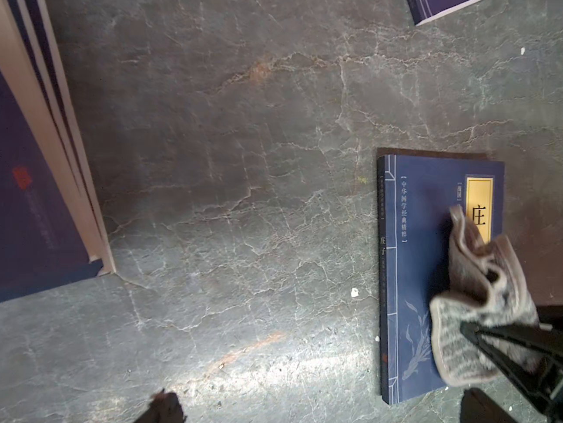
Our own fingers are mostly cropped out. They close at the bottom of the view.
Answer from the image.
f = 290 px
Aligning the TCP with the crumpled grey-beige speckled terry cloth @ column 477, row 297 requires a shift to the right.
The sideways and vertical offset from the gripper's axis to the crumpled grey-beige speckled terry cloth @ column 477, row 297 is 12 cm to the right and 5 cm down.
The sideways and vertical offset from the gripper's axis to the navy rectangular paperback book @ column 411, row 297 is 7 cm to the right and 6 cm down.
